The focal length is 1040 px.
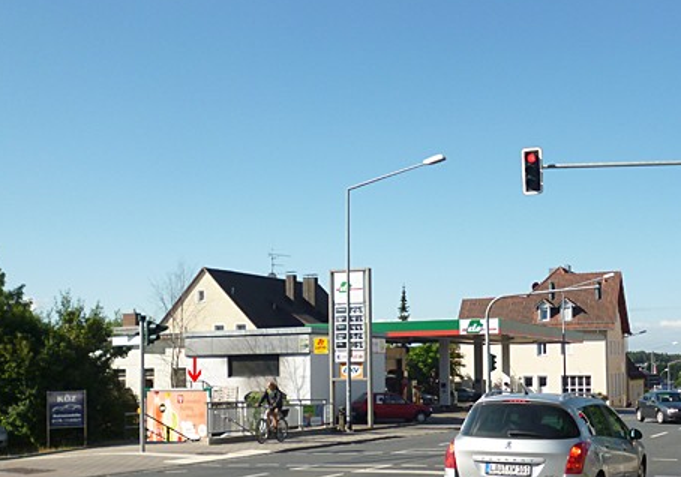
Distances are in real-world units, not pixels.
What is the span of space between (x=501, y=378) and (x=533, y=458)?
2668 inches

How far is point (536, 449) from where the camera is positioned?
11582 millimetres

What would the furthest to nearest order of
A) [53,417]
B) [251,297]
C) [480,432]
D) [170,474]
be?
1. [251,297]
2. [53,417]
3. [170,474]
4. [480,432]

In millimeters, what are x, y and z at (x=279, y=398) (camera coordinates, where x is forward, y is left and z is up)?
(31273, 1811, -4788)

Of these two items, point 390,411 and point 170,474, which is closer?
point 170,474

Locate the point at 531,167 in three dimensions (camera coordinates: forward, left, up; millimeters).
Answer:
(21047, -3909, 1456)

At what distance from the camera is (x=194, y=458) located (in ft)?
82.4

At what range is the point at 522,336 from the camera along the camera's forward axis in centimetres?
6019

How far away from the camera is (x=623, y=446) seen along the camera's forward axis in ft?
43.7

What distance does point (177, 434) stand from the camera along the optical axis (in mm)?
33126

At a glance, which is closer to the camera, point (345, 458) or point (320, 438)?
point (345, 458)

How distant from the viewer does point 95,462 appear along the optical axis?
24.1 meters

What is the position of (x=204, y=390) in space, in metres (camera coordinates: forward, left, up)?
(32.41, 4.18, -4.71)

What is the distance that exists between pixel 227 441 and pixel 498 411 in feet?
64.9

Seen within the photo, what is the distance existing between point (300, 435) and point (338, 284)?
583 cm

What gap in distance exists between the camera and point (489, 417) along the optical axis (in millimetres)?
12253

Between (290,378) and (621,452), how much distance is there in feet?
110

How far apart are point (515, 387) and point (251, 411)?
39.6 metres

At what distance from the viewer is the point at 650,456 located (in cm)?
2341

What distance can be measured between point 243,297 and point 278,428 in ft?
151

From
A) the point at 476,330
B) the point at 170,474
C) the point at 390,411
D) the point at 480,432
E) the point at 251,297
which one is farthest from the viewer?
the point at 251,297

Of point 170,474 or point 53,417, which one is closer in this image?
point 170,474

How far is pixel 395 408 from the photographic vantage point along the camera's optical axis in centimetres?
4453
